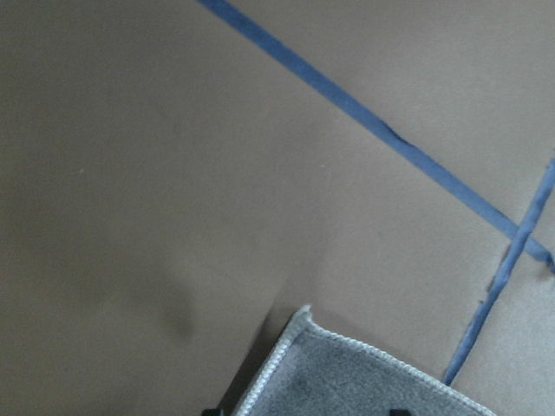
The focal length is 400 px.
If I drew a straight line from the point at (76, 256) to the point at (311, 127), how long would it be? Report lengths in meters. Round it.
I get 0.13m.

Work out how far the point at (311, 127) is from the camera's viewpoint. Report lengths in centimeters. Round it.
22cm from the camera.

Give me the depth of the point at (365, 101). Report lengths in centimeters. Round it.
23cm from the camera.

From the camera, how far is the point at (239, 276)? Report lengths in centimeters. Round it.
The camera is 20cm from the point at (239, 276).

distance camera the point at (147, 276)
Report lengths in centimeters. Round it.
Estimated at 19cm.

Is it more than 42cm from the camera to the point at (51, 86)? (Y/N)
N.

